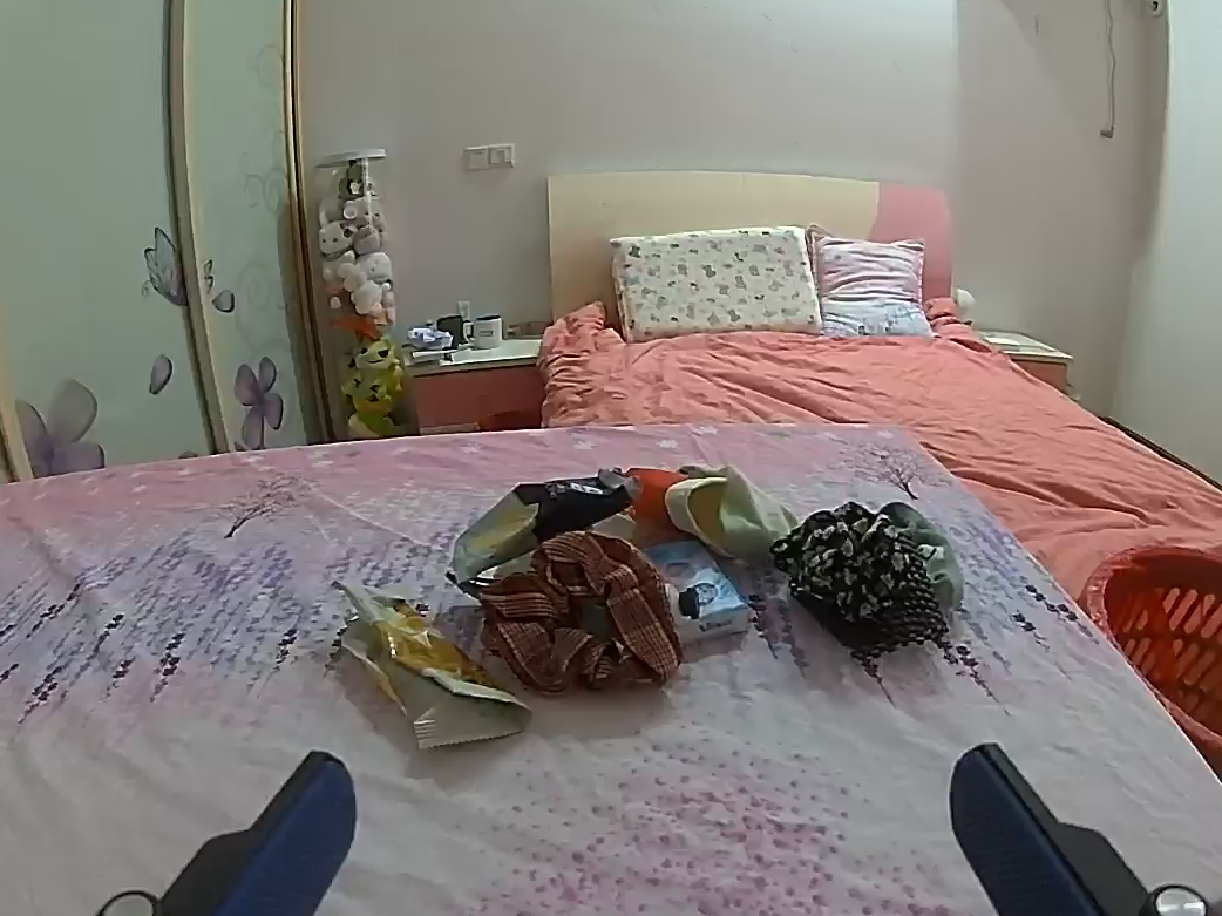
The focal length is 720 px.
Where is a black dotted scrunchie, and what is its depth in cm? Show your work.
Location: (867, 567)
Opposite edges: (822, 511), (898, 646)
Apparent size = √((898 - 822)² + (646 - 511)²) = 155 px
Real size ≈ 8.2 cm
Depth = focal length × real size / apparent size = 720 × 8.2 / 155 = 38.1 cm
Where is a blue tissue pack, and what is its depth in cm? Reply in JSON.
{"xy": [703, 594], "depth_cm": 38.1}
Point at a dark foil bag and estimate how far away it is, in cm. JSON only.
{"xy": [531, 518], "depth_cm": 36.8}
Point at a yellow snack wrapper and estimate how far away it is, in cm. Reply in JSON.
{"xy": [426, 672], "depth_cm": 31.6}
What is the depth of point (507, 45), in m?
1.874
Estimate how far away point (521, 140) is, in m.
2.041
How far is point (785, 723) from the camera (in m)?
0.321
